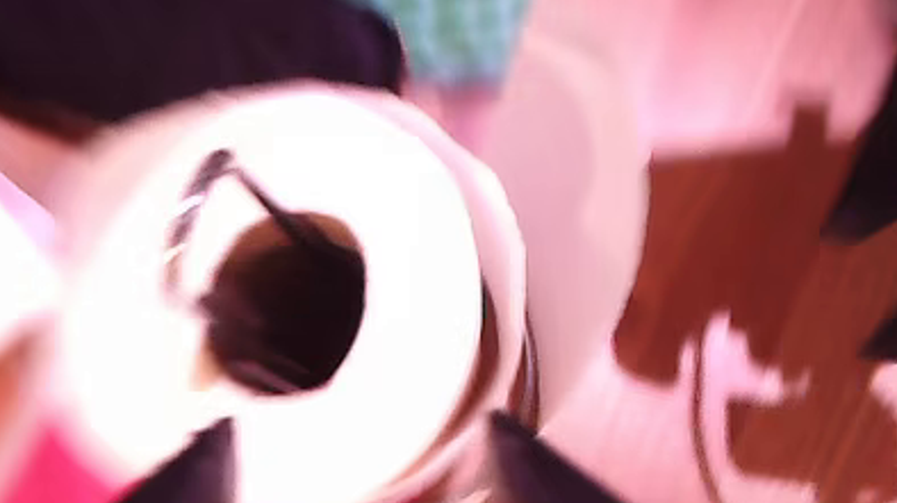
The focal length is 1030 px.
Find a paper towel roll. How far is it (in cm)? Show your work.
Position in the image: (135, 381)
Edge pixels: (68, 285), (478, 330)
Size in the image = sqrt((478 - 68)^2 + (330 - 285)^2) = 412 px
True size ≈ 10.0 cm
Depth = focal length * true size / size in the image = 1030 * 10.0 / 412 = 25.0 cm
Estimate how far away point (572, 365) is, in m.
0.432
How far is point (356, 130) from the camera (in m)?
0.238
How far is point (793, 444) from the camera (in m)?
0.412
